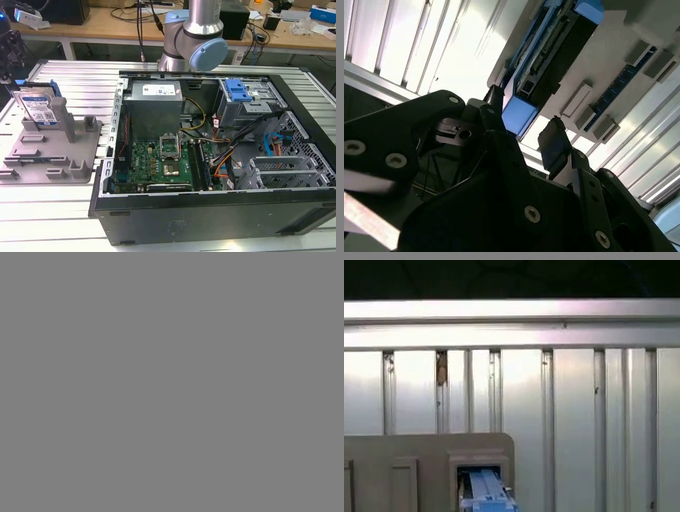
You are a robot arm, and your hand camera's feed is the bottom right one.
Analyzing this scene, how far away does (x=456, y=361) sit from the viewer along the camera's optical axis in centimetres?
31.3

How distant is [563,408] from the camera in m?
0.322

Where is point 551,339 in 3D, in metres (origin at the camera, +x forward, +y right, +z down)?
(0.323, 0.029, -0.035)

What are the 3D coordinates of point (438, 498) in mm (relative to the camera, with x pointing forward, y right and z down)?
(295, -53, 83)

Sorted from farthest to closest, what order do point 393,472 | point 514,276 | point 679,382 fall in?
point 514,276
point 679,382
point 393,472

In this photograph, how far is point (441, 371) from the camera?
0.315 m

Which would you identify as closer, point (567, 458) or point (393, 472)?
point (393, 472)

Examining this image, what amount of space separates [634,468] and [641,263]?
3.351ft

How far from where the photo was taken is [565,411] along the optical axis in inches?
12.68

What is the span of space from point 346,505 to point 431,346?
13.1 centimetres

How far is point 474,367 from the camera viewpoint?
31.5 cm

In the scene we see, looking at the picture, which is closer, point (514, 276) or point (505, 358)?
point (505, 358)

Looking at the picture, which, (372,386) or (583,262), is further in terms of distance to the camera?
(583,262)

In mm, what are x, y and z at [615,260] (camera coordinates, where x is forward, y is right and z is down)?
(1214, 284, -346)

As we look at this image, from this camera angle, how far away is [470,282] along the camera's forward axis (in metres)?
1.145

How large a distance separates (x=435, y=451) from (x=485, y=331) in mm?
98

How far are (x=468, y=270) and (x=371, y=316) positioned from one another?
88.1 cm

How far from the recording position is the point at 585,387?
12.79 inches

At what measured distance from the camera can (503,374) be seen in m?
0.317

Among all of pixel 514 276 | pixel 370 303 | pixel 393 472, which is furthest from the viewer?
pixel 514 276

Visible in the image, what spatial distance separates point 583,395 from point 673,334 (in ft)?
0.273

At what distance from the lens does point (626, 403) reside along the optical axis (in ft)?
1.084

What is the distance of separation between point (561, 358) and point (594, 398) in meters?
0.040
